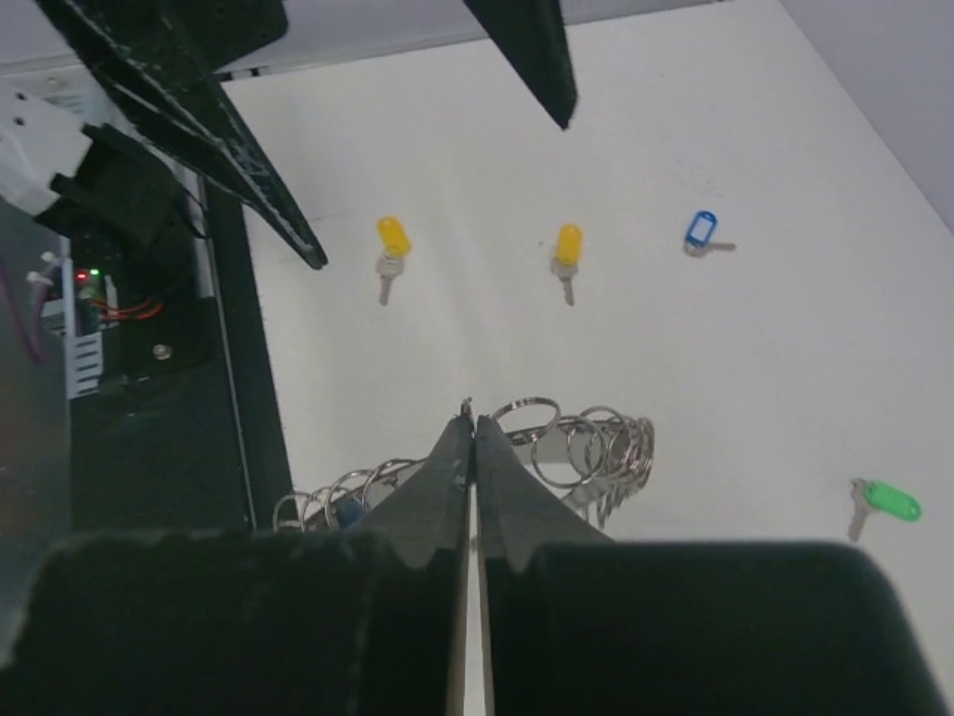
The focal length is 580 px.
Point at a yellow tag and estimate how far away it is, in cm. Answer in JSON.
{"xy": [395, 242], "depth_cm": 55.4}
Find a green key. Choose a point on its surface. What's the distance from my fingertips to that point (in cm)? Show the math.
Where the fingertips would meet: at (473, 434), depth ≈ 14.9 cm
Green key: at (883, 495), depth ≈ 48.3 cm
Forward = object depth − fingertip depth = 48.3 − 14.9 = 33.4 cm
Right of the fingertips ≈ 34.0 cm
Down from the fingertips ≈ 9.1 cm
Distance = √(forward² + right² + down²) = √(33.4² + 34.0² + 9.1²) = 48.5 cm
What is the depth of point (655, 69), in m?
0.680
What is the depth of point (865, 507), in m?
0.485
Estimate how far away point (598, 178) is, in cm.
61.0
